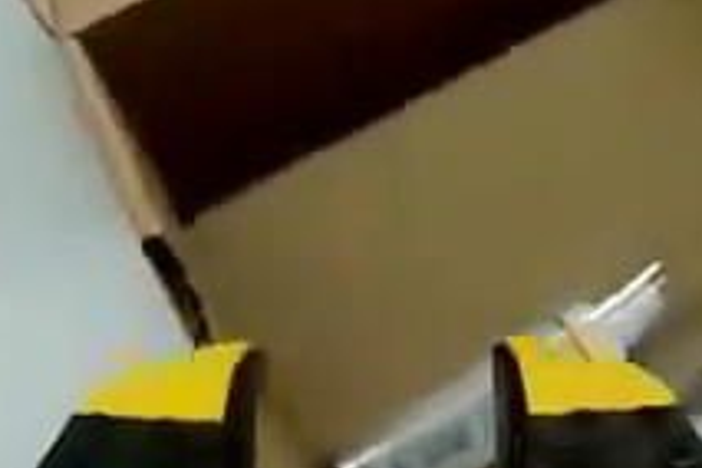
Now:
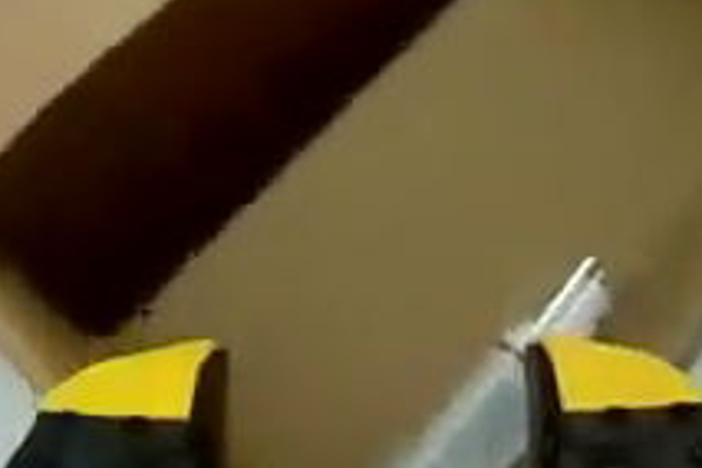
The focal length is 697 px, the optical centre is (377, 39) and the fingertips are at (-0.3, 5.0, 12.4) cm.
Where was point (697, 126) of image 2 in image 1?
out of view
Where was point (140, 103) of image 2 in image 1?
[290, 1]
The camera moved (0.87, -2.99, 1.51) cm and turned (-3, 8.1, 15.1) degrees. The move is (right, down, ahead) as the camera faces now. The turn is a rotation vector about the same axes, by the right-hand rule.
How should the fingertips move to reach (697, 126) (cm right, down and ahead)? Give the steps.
In image 1: out of view, so can't triangulate
Depth by eye: about 25.3 cm
Right of the camera: about 12.6 cm
Down from the camera: about 3.5 cm
Offset = (right, down, depth) - fingertips = (12.6, 3.5, 25.3) - (-0.3, 5.0, 12.4) = (12.9, -1.5, 12.9) cm
Between the fingers? no
